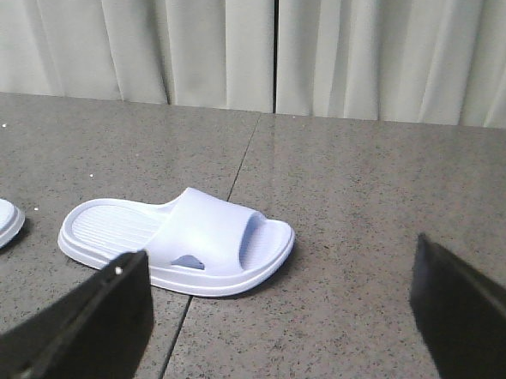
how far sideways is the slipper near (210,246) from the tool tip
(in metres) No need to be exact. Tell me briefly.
About 0.06 m to the left, I think.

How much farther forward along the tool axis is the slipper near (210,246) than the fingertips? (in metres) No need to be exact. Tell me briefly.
The slipper near (210,246): 0.25 m.

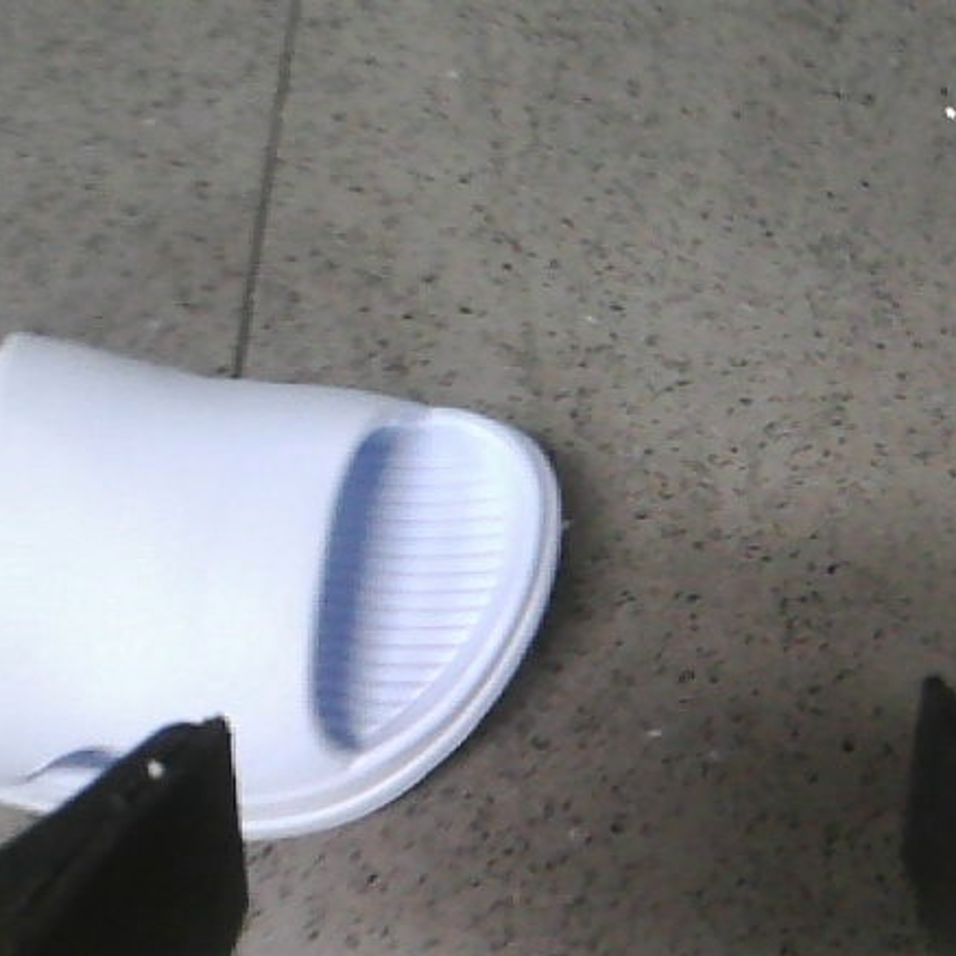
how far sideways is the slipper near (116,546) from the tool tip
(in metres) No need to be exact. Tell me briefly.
About 0.09 m to the left, I think.

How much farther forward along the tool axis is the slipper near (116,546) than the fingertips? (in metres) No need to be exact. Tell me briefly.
The slipper near (116,546): 0.11 m.

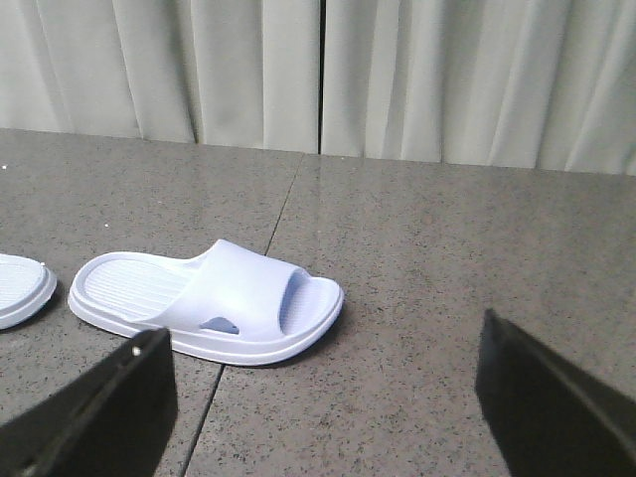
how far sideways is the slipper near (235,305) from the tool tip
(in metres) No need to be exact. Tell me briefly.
About 0.07 m to the left, I think.

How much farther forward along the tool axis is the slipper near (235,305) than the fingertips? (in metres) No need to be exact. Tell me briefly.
The slipper near (235,305): 0.25 m.

